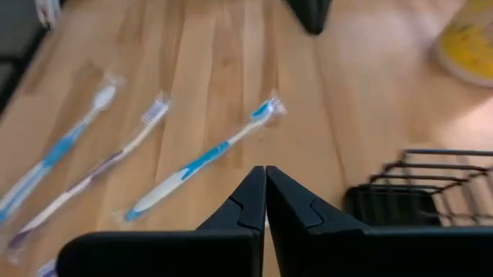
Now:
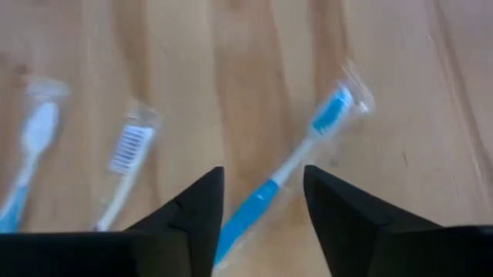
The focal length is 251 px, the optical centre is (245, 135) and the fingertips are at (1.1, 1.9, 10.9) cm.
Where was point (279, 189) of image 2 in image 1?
[230, 146]
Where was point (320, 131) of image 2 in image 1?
[256, 117]
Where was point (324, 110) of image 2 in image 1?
[260, 107]
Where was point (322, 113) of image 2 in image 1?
[258, 108]
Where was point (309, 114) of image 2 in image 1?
[252, 110]
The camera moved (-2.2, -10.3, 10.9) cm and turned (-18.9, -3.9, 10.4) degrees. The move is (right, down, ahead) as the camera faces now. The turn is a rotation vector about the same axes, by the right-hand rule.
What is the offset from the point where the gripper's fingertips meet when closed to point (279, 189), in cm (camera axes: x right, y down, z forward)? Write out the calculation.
Same point in image 1: (230, 146)
Lens distortion: small
Corrected for the turn = (230, 146) rotated by (18.9, 3.9, -10.4) degrees = (241, 63)
Disparity in y = 63 − 189 = -126 px
Pixels from centre = 63 − 135 = -72 px
Depth = (focal length × move down − pixels from centre × move ahead) ÷ disparity = (251 × (-10.3) − (-72) × 10.9) ÷ (-126) = (-2585.3 − (-784.8)) ÷ (-126) = -1800.5 ÷ (-126) = 14.3 cm
Right of the camera = (x − centre x) × depth ÷ focal length = (279 − 245) × 14.3 ÷ 251 = 1.9 cm
Down from the camera = (y − centre y) × depth ÷ focal length = (189 − 135) × 14.3 ÷ 251 = 3.1 cm
From the fingertips = (right, down, depth) − fingertips = (1.9, 3.1, 14.3) − (1.1, 1.9, 10.9) = (0.8, 1.2, 3.4) cm
Between the fingers? no
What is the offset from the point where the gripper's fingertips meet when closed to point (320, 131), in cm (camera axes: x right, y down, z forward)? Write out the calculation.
Same point in image 1: (256, 117)
Lens distortion: small
Corrected for the turn = (256, 117) rotated by (18.9, 3.9, -10.4) degrees = (263, 25)
Disparity in y = 25 − 131 = -106 px
Pixels from centre = 25 − 135 = -110 px
Depth = (focal length × move down − pixels from centre × move ahead) ÷ disparity = (251 × (-10.3) − (-110) × 10.9) ÷ (-106) = (-2585.3 − (-1199)) ÷ (-106) = -1386.3 ÷ (-106) = 13.1 cm
Right of the camera = (x − centre x) × depth ÷ focal length = (320 − 245) × 13.1 ÷ 251 = 3.9 cm
Down from the camera = (y − centre y) × depth ÷ focal length = (131 − 135) × 13.1 ÷ 251 = -0.2 cm
From the fingertips = (right, down, depth) − fingertips = (3.9, -0.2, 13.1) − (1.1, 1.9, 10.9) = (2.8, -2.1, 2.2) cm
Between the fingers? no
